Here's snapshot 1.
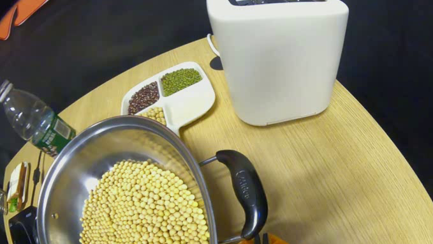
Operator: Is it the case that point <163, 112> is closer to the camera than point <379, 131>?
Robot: No
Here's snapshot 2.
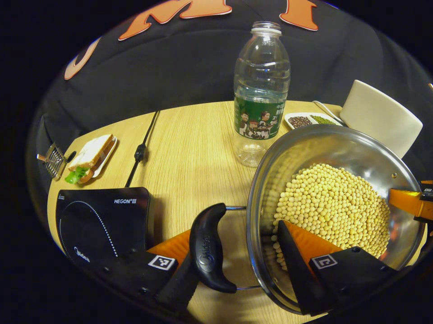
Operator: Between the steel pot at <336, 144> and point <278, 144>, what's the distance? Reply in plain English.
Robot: That's roughly 107mm.
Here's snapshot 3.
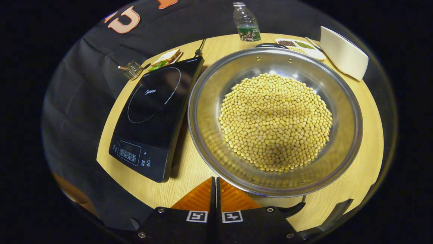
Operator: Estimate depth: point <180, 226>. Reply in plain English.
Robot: 40mm, roughly.
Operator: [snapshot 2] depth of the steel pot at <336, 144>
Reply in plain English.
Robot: 148mm from the camera.
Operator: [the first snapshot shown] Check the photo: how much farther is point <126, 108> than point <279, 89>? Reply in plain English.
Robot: It's 129mm deeper.
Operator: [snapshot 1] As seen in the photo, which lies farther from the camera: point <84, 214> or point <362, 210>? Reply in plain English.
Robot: That would be point <84, 214>.
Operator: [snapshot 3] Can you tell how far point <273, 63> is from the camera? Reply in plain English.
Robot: Roughly 189mm from the viewpoint.
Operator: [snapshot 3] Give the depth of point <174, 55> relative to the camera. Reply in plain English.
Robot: 378mm.
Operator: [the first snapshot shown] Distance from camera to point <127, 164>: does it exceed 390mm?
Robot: No
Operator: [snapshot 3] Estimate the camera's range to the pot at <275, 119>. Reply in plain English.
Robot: 173mm, roughly.
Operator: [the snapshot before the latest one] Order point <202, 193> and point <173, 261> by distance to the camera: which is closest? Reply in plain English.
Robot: Point <173, 261> is nearer.
